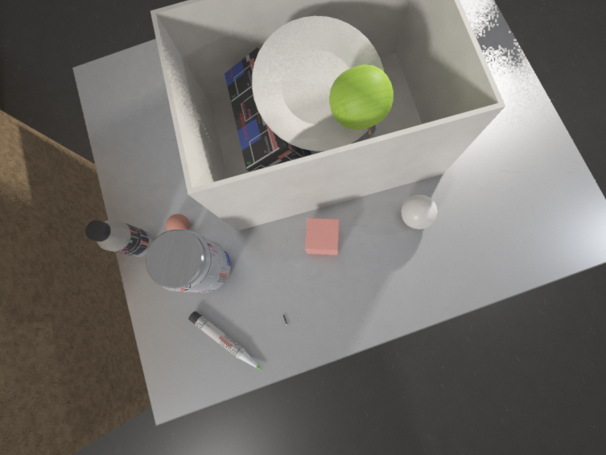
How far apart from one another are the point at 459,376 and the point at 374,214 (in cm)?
85.0

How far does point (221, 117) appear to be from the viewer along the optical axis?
2.170 ft

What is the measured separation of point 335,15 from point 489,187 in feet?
1.254

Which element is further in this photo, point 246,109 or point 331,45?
point 246,109

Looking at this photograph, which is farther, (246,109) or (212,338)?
(212,338)

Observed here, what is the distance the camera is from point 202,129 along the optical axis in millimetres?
539

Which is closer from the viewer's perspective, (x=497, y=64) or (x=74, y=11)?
(x=497, y=64)

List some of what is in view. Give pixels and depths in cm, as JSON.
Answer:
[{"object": "cube", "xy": [322, 236], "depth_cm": 55.2}, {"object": "ball", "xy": [418, 212], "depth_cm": 54.5}, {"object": "bottle", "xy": [119, 237], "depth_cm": 53.3}, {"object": "jar", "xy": [187, 262], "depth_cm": 47.9}]

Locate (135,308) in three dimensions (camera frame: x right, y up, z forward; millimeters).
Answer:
(-289, -139, 603)

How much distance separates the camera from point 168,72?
439 millimetres

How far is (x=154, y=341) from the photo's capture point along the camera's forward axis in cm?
58.9

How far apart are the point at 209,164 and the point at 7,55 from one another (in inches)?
65.88

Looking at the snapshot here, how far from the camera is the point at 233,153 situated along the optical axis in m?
0.645

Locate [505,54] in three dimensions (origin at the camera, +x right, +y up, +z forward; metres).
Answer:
(0.380, 0.326, 0.649)

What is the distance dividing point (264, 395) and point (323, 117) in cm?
101.3

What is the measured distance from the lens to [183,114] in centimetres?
45.2

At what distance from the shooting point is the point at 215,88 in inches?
24.73

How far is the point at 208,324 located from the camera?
1.879 feet
